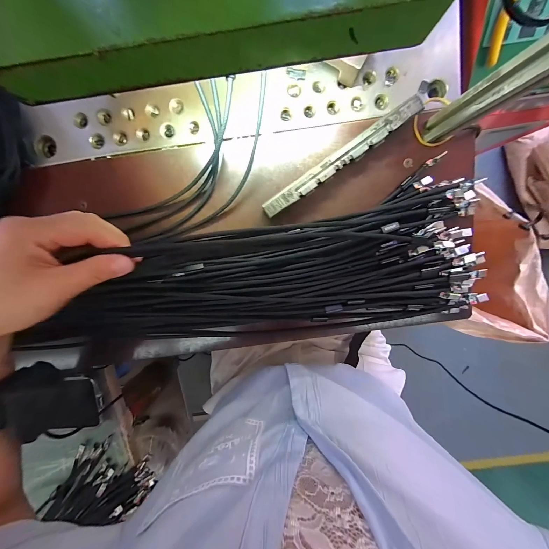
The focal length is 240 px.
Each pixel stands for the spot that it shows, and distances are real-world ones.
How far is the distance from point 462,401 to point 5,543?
720 millimetres

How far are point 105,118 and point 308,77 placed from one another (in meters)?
0.212

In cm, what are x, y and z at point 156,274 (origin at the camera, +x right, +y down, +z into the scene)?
(-11.9, 0.0, 24.2)

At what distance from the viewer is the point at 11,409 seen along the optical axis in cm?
18.9

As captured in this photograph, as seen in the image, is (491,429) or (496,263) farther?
(496,263)

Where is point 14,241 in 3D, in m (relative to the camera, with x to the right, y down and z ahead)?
(-0.162, -0.021, 0.149)

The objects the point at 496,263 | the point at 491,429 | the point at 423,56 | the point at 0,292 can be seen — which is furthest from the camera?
the point at 496,263

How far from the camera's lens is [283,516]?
0.159 m

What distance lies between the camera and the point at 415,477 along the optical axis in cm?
19.2

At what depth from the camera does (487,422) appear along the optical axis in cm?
48.0

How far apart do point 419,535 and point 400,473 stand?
41 millimetres

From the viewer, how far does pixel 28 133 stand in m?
0.245

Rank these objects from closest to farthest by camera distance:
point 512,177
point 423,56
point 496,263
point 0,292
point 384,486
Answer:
point 0,292 < point 384,486 < point 423,56 < point 496,263 < point 512,177

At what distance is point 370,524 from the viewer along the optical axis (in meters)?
0.159

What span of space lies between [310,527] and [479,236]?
739mm

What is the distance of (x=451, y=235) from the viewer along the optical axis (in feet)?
0.779

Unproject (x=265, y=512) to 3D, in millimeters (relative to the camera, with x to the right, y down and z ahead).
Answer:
(-6, 160, 161)

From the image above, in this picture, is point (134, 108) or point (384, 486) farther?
point (134, 108)

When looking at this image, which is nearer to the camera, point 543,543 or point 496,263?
point 543,543

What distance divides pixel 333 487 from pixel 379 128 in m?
0.309

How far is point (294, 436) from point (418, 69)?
376 millimetres

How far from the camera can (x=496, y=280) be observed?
0.584 m

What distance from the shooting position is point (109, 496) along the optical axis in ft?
1.128
